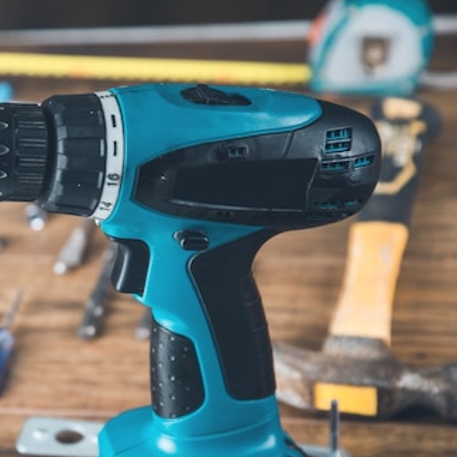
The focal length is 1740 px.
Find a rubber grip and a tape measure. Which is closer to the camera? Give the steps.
Rubber grip: pixel (237, 316), depth ~ 79.1 cm
Tape measure: pixel (45, 68), depth ~ 123.9 cm
Compare the depths: 79.1 < 123.9
Closer: rubber grip
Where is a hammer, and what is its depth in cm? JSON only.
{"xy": [373, 295], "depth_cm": 95.7}
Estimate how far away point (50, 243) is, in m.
1.051
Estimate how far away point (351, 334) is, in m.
0.931
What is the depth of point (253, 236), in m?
0.776
